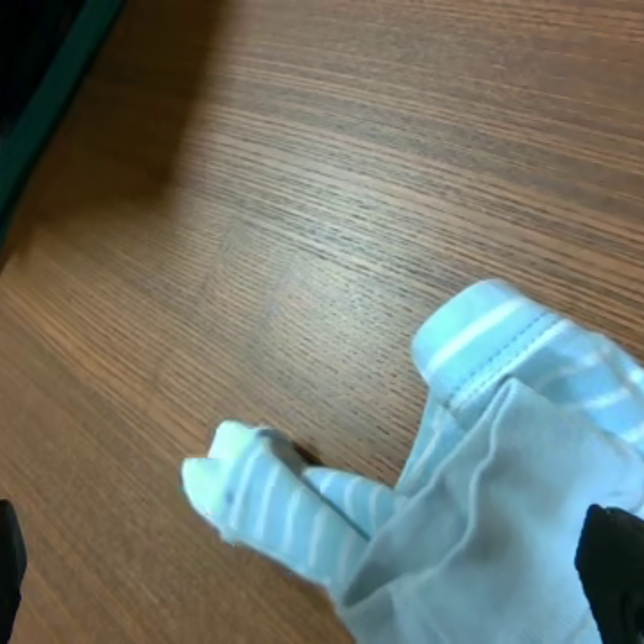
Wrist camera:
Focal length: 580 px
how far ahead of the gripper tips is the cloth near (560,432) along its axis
roughly 31 millimetres

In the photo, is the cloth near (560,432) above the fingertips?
yes

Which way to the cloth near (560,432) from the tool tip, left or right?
right

